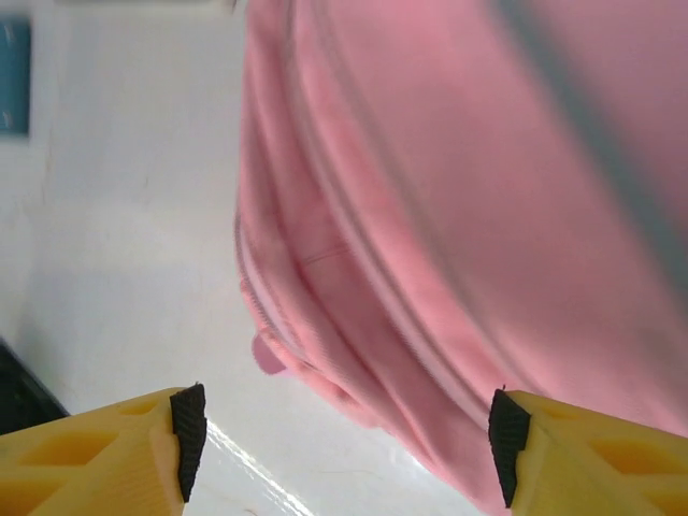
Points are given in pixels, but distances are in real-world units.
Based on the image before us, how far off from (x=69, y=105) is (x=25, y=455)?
376mm

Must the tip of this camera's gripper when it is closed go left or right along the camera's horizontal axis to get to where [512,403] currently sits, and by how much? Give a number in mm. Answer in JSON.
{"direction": "right", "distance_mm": 32}

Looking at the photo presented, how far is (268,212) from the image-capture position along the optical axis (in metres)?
0.167

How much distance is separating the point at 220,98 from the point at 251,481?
241 mm

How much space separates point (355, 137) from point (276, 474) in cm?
20.5

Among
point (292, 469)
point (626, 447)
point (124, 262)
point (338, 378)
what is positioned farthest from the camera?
point (124, 262)

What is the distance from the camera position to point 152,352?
0.309 m

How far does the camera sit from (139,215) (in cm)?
31.0

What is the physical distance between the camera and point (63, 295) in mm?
369

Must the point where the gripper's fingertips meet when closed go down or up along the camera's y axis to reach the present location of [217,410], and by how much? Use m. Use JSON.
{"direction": "down", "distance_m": 0.066}

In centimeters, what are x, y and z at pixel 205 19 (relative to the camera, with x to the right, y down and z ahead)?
(-8.7, -15.2, 26.7)

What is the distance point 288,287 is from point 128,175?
0.728 ft

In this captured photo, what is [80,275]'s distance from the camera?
35.4 cm

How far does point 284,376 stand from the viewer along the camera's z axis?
9.70 inches

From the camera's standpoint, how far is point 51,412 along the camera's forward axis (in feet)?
1.245

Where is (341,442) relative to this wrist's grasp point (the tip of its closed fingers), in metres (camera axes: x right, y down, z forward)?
(-0.002, 0.066, 0.135)

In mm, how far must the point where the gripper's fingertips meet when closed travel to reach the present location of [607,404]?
71

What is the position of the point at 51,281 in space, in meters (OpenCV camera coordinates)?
(-0.264, 0.021, 0.379)

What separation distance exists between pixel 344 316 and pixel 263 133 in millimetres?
82

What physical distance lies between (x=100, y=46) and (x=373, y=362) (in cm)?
33.4

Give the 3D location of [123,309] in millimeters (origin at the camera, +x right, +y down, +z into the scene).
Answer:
(-169, 39, 324)

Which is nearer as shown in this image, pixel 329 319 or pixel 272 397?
pixel 329 319

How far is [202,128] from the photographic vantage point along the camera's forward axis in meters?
0.273

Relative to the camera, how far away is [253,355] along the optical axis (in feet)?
0.847

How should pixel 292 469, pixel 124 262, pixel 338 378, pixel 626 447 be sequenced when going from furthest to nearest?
pixel 124 262 → pixel 292 469 → pixel 338 378 → pixel 626 447

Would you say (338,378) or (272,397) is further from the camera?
(272,397)

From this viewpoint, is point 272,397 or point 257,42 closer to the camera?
point 257,42
